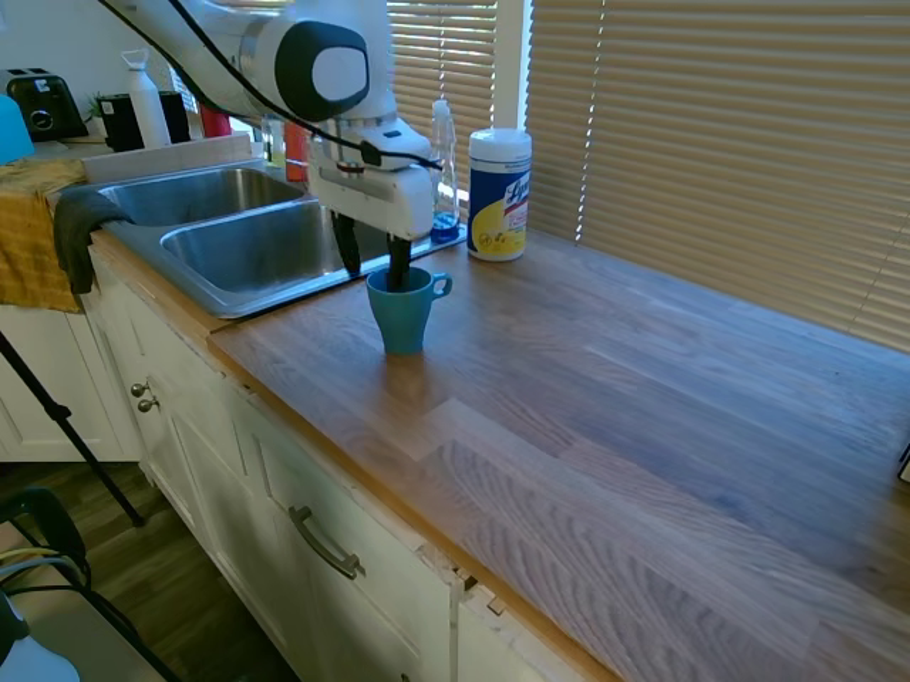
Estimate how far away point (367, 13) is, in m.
0.539
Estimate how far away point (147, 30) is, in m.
0.487
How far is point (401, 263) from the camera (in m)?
0.680
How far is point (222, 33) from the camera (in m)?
0.509
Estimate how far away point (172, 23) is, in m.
0.495
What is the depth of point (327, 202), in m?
0.706
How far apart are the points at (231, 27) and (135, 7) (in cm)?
7.6
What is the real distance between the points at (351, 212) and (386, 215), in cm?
6.7
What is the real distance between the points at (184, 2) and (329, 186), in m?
0.239
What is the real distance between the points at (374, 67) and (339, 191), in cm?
16.0
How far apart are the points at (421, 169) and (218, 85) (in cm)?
21.1
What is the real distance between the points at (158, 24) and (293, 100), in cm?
13.1
